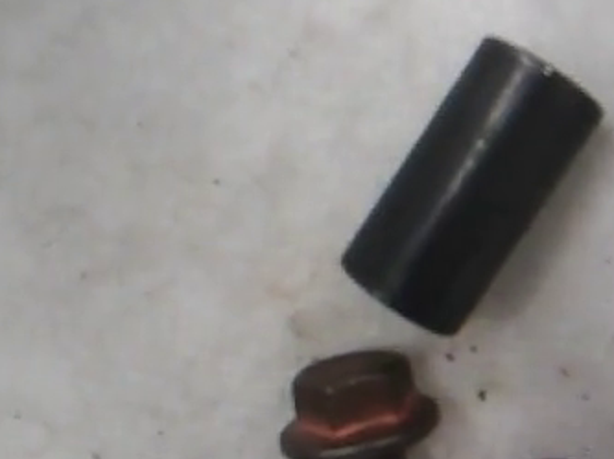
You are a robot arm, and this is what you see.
From this vantage point, how far off is the black sleeve? Answer in a sentence.
The image puts the black sleeve at a depth of 11cm.
Planning a pinch grasp: is the rusty bolt narrower than the 3cm finger gap? True or false?
True.
So how far away from us is the rusty bolt in this picture? Tell me briefly.
The depth of the rusty bolt is 11cm.
